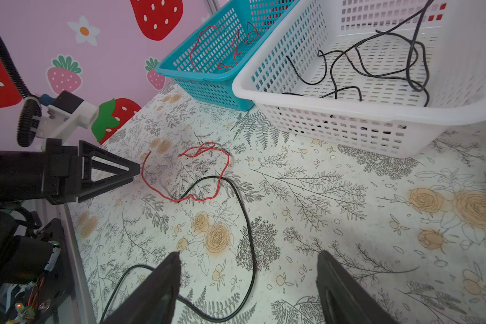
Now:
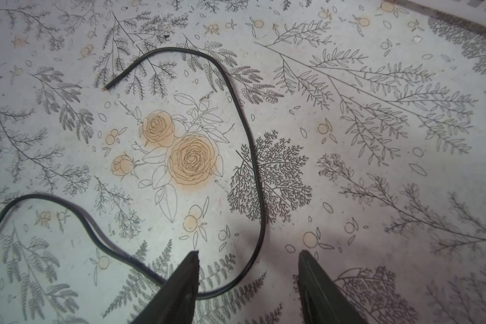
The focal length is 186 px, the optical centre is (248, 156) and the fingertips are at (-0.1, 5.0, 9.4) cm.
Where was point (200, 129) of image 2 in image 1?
[222, 219]
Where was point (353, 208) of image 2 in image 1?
[303, 259]
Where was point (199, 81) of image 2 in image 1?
[221, 192]
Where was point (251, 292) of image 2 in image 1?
[248, 316]
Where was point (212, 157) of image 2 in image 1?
[227, 235]
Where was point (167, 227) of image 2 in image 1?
[203, 279]
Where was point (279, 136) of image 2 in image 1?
[262, 219]
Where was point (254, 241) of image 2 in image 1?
[249, 283]
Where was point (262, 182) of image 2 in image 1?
[254, 247]
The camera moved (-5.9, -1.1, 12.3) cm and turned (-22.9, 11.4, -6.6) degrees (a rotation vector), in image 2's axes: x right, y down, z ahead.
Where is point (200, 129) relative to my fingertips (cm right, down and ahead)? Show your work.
In image 1: (222, 219)
Lens distortion: small, but non-square pixels can throw off triangulation
Estimated depth: about 14.8 cm
Right of the camera = (x - centre x) * depth / focal length = (200 - 248) * 14.8 / 186 = -3.8 cm
Down from the camera = (y - centre y) * depth / focal length = (129 - 156) * 14.8 / 186 = -2.1 cm
Offset = (right, down, depth) - fingertips = (-3.8, -2.1, 14.8) - (-0.1, 5.0, 9.4) = (-3.7, -7.1, 5.4) cm
Between the fingers? no
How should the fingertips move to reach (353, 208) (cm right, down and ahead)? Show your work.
In image 1: (303, 259)
Lens distortion: small
With the camera's turn undone = (303, 259) rotated by (22.9, -11.4, 6.6) degrees = (254, 177)
Disparity in x = 254 - 353 = -99 px
Pixels from centre = 254 - 248 = 6 px
Depth = (focal length * move right - pixels from centre * move ahead) / disparity = (186 * (-5.9) - 6 * 12.3) / (-99) = (-1097.4 - 73.8) / (-99) = -1171.2 / (-99) = 11.8 cm
Right of the camera: about 6.7 cm
Down from the camera: about 3.1 cm
Offset = (right, down, depth) - fingertips = (6.7, 3.1, 11.8) - (-0.1, 5.0, 9.4) = (6.8, -1.9, 2.4) cm
Between the fingers? no
